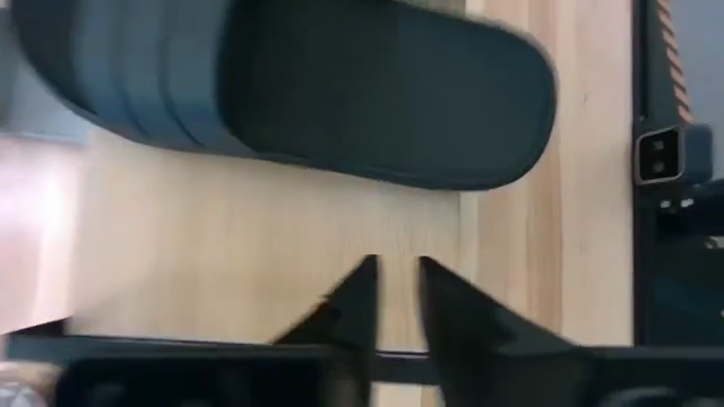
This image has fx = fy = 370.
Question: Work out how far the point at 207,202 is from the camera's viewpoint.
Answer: The estimated depth of the point at 207,202 from the camera is 19.1 cm.

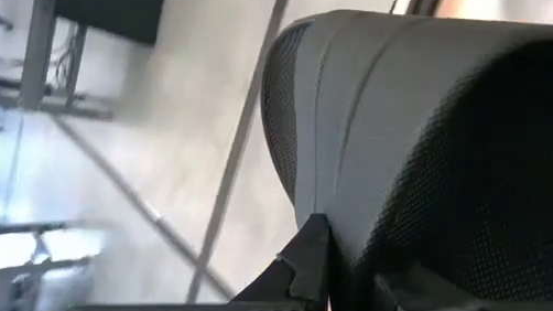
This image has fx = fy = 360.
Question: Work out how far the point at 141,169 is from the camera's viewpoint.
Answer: The estimated depth of the point at 141,169 from the camera is 250.4 cm.

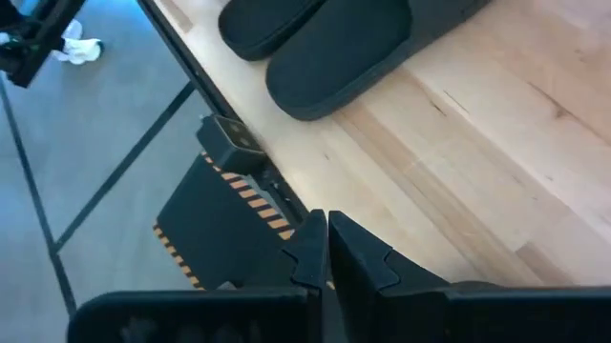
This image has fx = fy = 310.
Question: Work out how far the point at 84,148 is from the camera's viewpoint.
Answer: The estimated depth of the point at 84,148 from the camera is 183.9 cm.

